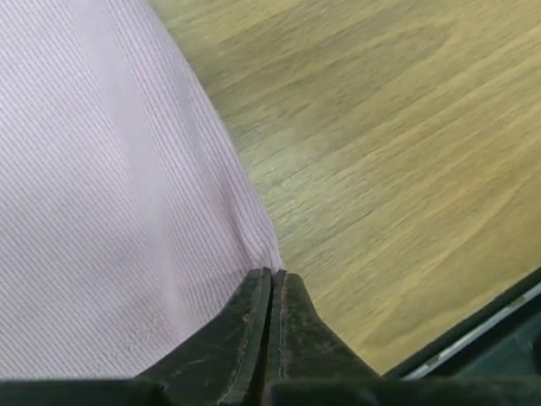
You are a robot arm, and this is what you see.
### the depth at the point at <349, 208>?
About 20.3 centimetres.

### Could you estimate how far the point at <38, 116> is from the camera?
About 16.4 centimetres.

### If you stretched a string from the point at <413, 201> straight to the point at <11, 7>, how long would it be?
About 14.9 centimetres.

